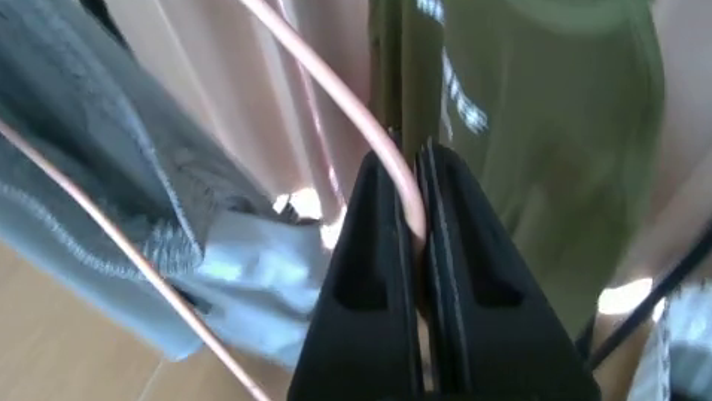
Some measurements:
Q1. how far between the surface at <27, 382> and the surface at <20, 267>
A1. 31 centimetres

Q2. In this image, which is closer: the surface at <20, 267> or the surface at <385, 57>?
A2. the surface at <385, 57>

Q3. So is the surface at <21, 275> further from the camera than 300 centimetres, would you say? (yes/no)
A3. no

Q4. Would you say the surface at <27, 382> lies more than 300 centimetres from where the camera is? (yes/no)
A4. no

